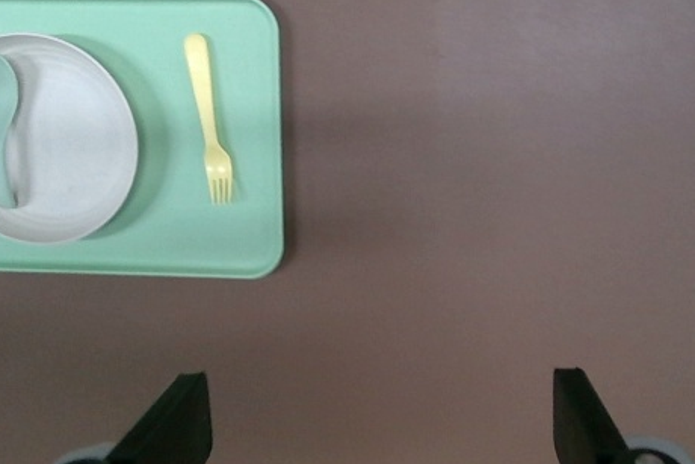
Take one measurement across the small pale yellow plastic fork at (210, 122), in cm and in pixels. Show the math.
Real size: about 16.0 cm
Opposite edges: (194, 33), (225, 203)
Apparent size = sqrt((225 - 194)^2 + (203 - 33)^2) = 173 px
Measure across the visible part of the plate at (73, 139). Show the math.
Real size: about 19.8 cm
Opposite edges: (36, 35), (36, 242)
Apparent size = 242 - 35 = 207 px
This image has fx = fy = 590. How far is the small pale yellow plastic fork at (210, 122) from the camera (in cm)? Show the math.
Depth = focal length * real size / apparent size = 590 * 16.0 / 173 = 54.6 cm
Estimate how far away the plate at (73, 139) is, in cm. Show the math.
Depth = focal length * real size / apparent size = 590 * 19.8 / 207 = 56.4 cm
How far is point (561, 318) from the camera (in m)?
0.564
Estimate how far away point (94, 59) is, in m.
0.526
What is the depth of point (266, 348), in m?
0.584
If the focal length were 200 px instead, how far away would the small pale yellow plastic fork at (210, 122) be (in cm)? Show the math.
Depth = focal length * real size / apparent size = 200 * 16.0 / 173 = 18.5 cm
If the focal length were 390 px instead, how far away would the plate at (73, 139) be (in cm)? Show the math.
Depth = focal length * real size / apparent size = 390 * 19.8 / 207 = 37.3 cm
